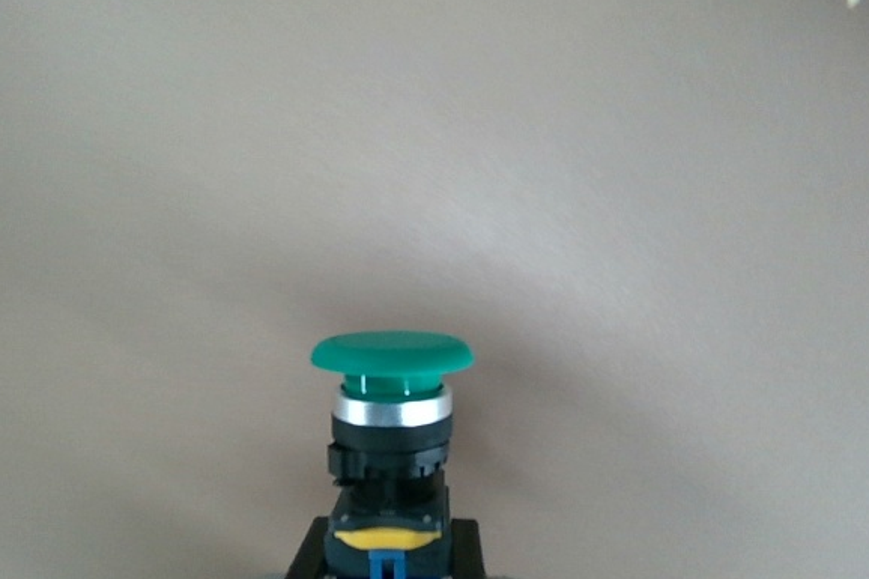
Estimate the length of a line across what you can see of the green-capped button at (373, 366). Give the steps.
Real size ≈ 3.6 cm
Edges: (316, 366), (468, 366)
Size in pixels = 468 - 316 = 152 px
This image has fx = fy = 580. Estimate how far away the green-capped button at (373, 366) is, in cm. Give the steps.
Distance from the camera = focal length · real size / size in pixels = 580 · 3.6 / 152 = 13.7 cm
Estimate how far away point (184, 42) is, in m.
0.262
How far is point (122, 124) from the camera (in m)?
0.268
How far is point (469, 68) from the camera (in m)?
0.255
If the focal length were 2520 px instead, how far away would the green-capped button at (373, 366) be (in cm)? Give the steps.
Distance from the camera = focal length · real size / size in pixels = 2520 · 3.6 / 152 = 59.7 cm
